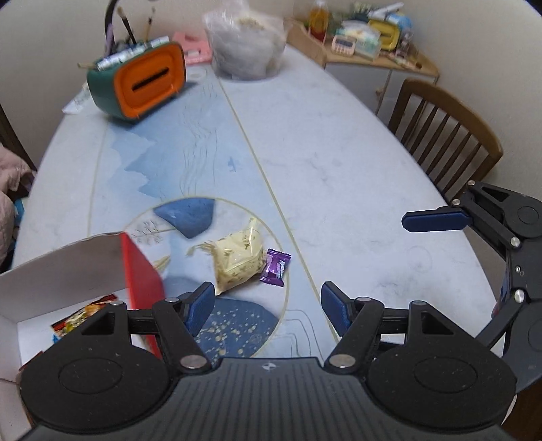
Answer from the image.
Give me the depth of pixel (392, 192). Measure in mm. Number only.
386
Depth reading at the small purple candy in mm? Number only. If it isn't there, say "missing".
295
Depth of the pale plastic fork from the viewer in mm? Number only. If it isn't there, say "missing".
missing
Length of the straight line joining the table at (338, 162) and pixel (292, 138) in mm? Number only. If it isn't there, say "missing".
96
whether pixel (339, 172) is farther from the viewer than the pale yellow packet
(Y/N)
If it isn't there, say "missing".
Y
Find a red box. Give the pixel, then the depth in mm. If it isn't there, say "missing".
(142, 281), 205 millimetres
